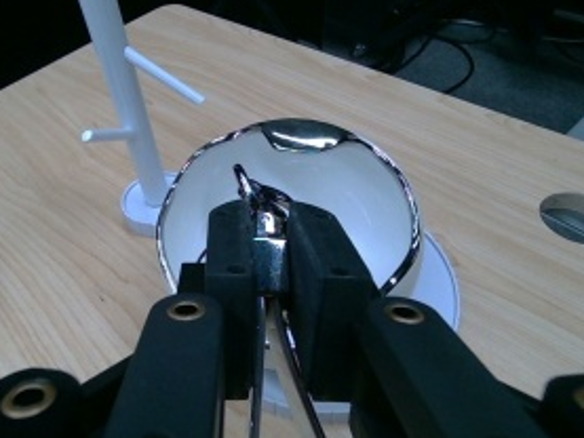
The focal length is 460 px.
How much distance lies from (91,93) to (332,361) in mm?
490

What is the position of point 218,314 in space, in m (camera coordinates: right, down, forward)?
(-0.011, 0.015, 0.070)

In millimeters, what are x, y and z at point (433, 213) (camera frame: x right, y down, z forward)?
(102, -4, 354)

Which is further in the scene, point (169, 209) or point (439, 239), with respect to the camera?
point (439, 239)

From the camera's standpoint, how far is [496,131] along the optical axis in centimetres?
41.6

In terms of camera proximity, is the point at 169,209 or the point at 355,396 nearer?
the point at 355,396

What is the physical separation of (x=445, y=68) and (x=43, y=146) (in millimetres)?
1559

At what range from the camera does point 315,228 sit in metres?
0.096

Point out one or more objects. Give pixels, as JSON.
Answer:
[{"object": "small metal clasp", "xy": [256, 196]}]

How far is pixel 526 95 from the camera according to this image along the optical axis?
1.570 meters

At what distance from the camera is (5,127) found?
17.64 inches

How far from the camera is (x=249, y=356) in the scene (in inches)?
3.18

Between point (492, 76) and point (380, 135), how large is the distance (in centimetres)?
142.8

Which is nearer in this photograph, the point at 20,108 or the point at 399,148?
the point at 399,148

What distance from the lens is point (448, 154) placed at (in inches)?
15.61

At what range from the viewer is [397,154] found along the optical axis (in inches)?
15.68

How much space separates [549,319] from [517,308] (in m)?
0.017

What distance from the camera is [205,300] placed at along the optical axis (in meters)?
0.074
